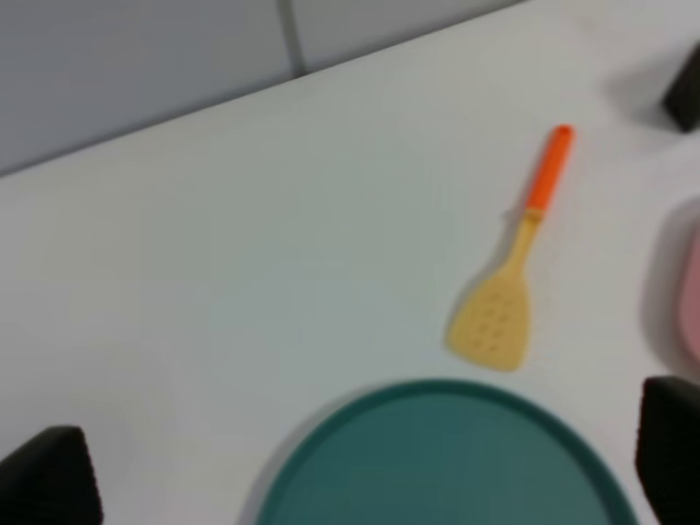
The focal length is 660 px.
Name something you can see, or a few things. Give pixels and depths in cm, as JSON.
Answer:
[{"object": "spatula", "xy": [509, 275], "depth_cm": 44.9}]

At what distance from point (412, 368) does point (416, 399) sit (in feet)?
0.074

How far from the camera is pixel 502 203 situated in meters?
0.474

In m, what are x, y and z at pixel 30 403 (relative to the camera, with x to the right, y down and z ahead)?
(-0.213, 0.097, 0.450)

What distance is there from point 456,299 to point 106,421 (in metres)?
0.244

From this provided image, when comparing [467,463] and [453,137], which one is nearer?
[467,463]

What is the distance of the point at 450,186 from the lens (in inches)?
19.04

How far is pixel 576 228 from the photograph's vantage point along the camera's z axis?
460 millimetres

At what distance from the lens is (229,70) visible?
51.9 centimetres

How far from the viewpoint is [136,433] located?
434mm

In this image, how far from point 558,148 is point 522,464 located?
222 millimetres

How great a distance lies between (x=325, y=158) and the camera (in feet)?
1.655

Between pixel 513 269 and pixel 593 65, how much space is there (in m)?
0.183

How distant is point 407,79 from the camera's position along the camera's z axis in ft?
1.724

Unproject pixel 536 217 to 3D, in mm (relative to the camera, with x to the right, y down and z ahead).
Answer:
(130, -29, 461)

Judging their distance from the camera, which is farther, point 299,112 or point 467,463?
point 299,112

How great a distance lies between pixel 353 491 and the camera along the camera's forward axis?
400mm

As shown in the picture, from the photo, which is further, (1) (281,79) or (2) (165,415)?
(1) (281,79)
